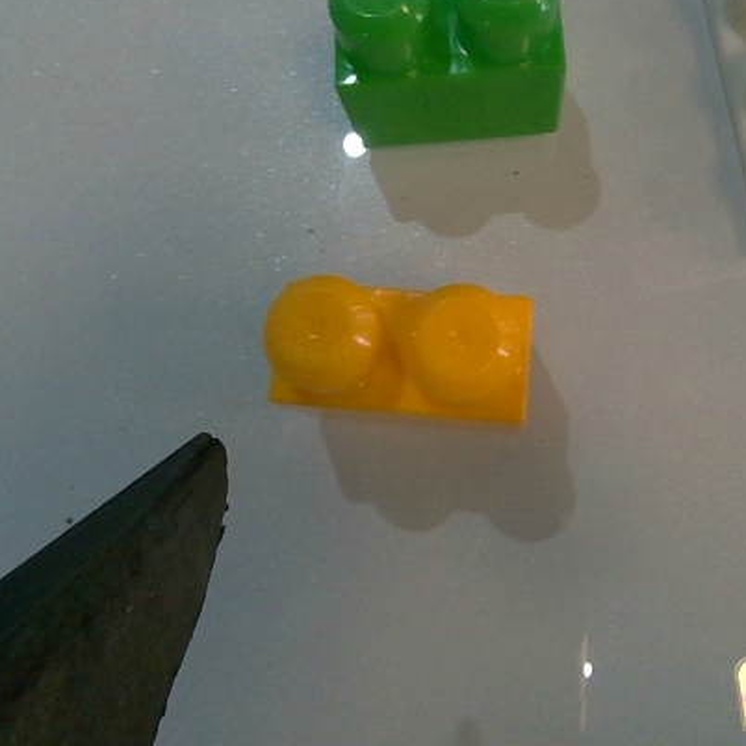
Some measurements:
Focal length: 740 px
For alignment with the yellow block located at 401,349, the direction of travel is left.
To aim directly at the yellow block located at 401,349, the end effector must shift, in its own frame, down.
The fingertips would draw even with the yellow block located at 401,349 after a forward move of 7.0 cm.
